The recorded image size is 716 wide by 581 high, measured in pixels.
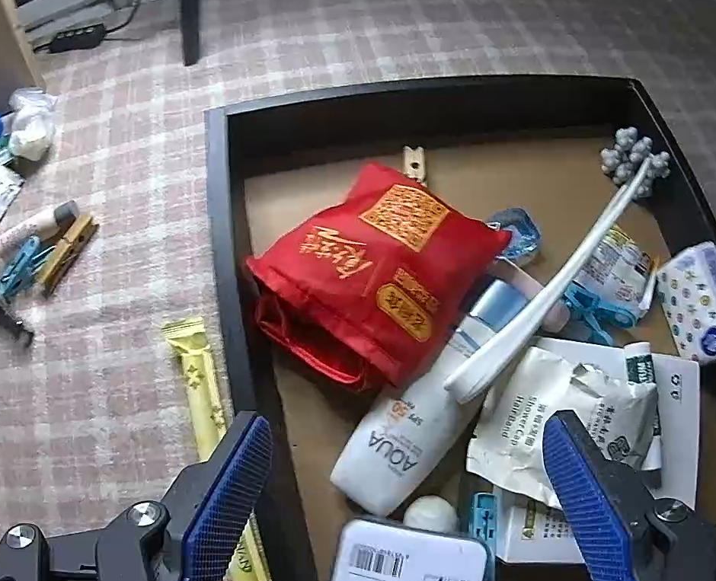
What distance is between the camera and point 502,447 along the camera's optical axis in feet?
0.678

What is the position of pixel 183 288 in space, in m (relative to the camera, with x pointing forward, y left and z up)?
(0.271, 0.106, 0.001)

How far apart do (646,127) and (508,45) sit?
0.472 feet

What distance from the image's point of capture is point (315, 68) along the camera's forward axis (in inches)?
13.14

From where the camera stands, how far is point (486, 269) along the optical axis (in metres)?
0.239

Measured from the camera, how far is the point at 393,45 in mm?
346

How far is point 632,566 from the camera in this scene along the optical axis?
2.26 inches

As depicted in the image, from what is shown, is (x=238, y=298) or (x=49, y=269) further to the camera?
(x=49, y=269)

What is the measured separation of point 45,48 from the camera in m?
0.349

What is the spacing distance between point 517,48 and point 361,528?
38.3 centimetres

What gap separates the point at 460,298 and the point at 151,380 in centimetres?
18.0

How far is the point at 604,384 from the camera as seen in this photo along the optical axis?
0.197 metres

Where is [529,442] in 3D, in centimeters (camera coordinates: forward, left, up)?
(20.4, -8.0, -7.3)

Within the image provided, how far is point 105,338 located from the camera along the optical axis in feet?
0.850

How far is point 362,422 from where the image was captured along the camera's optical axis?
0.748 feet

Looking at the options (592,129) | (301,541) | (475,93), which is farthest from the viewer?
(592,129)

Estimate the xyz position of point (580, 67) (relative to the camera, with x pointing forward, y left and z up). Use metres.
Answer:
(0.352, -0.196, 0.203)

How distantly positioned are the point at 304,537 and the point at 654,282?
27.0 centimetres

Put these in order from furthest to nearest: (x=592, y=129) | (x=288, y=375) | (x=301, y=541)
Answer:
(x=592, y=129) → (x=288, y=375) → (x=301, y=541)

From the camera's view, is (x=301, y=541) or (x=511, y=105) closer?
(x=301, y=541)

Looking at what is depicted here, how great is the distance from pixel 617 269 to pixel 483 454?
157 millimetres

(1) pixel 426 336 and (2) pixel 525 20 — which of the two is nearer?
(1) pixel 426 336

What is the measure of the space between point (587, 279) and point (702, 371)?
0.373ft
